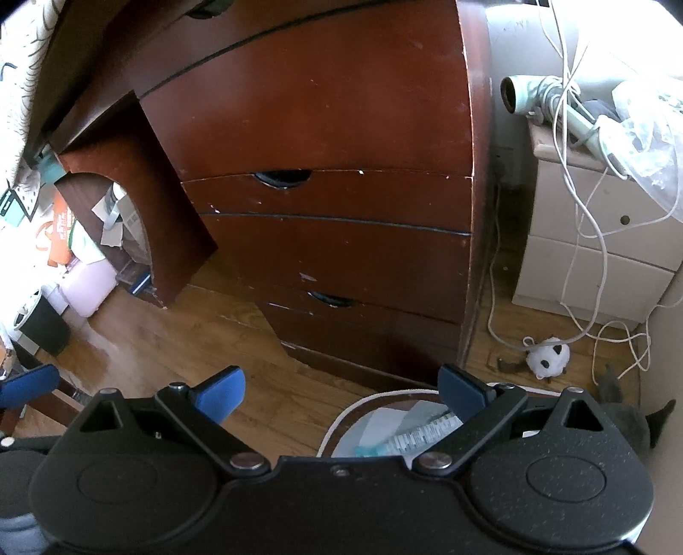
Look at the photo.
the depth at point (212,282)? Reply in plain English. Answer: Measured from the camera, point (212,282) is 34.9 inches away.
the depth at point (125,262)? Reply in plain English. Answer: Measured from the camera, point (125,262) is 39.6 inches away.
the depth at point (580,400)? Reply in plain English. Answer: Measured from the camera, point (580,400) is 2.8 inches away.
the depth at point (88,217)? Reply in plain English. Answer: Measured from the camera, point (88,217) is 32.3 inches away.
